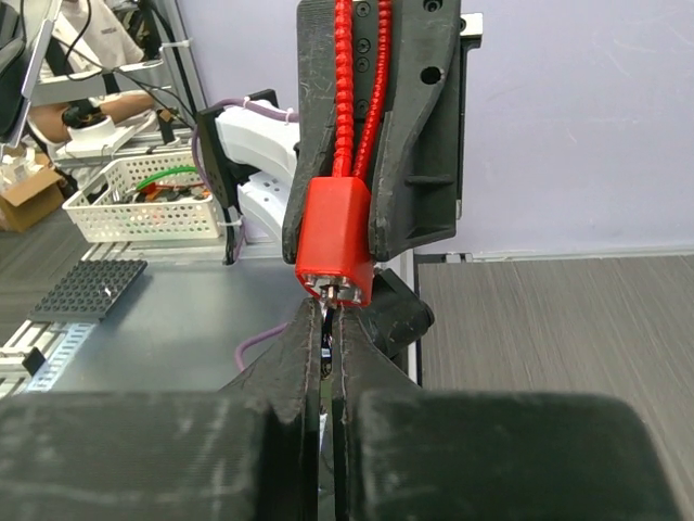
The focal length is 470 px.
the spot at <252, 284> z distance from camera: 71.9 cm
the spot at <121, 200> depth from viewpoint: 96.1 cm
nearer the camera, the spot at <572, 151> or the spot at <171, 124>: the spot at <572, 151>
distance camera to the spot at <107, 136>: 119.4 cm
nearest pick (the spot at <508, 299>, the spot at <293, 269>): the spot at <508, 299>
